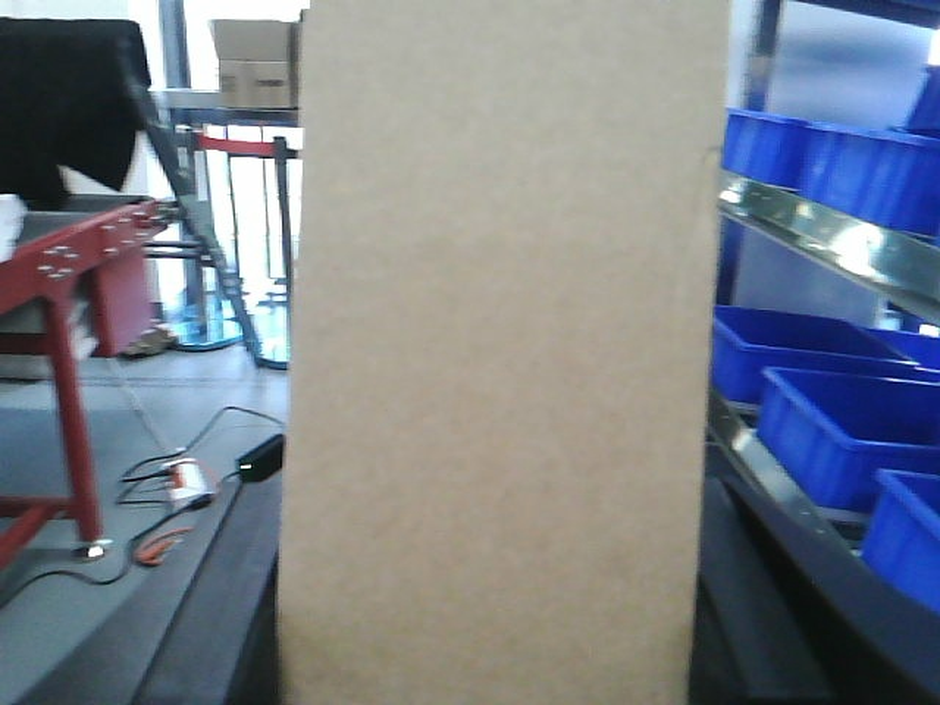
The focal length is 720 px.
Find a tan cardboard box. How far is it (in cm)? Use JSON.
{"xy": [500, 294], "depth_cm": 8.1}
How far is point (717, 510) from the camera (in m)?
0.093
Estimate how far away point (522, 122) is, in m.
0.080
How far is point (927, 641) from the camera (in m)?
0.067
